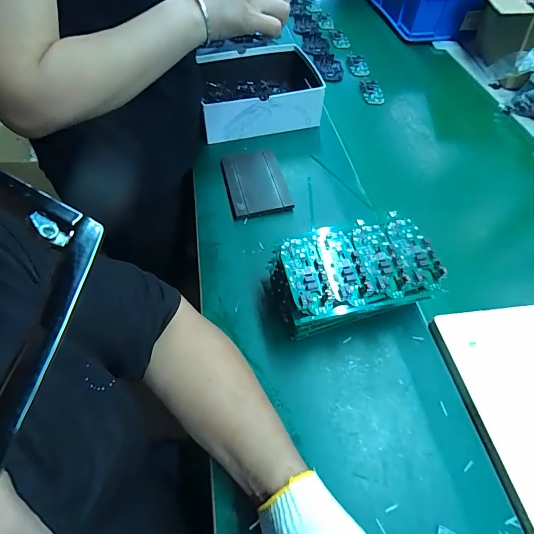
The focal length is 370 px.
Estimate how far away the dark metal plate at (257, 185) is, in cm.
65.5
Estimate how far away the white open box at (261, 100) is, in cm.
76.4
